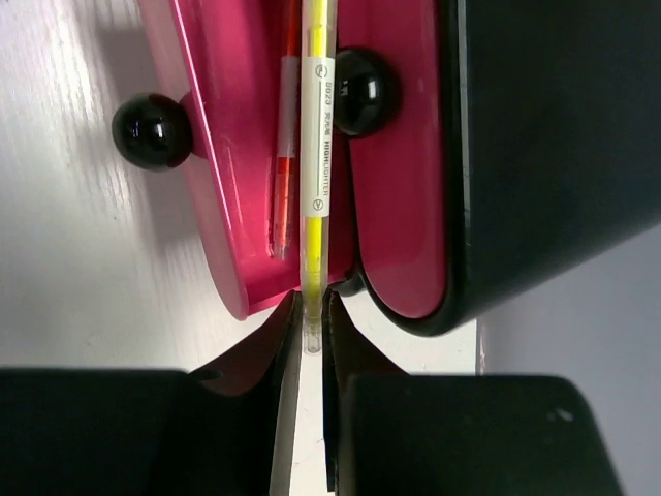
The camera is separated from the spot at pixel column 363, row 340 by 9.5 cm.
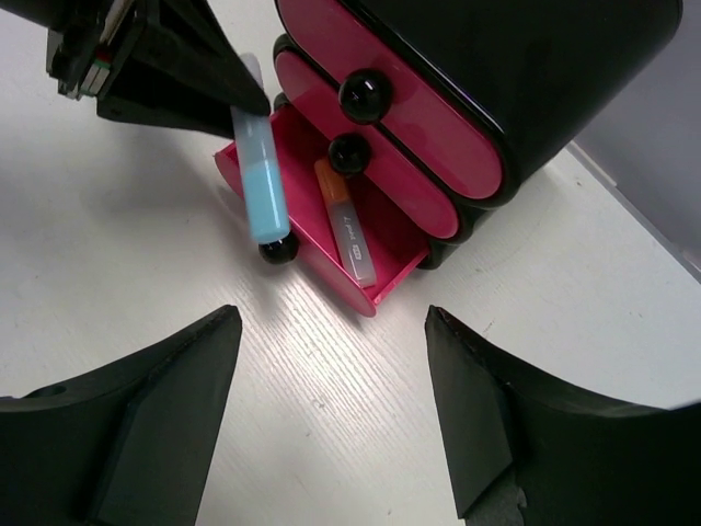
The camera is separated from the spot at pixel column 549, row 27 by 23.7 cm.
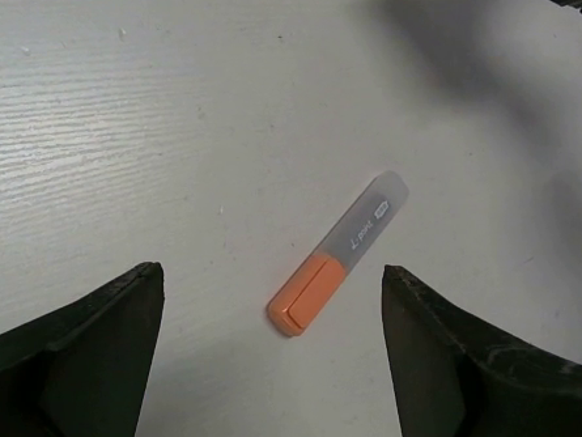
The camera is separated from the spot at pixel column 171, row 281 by 24.9 cm.
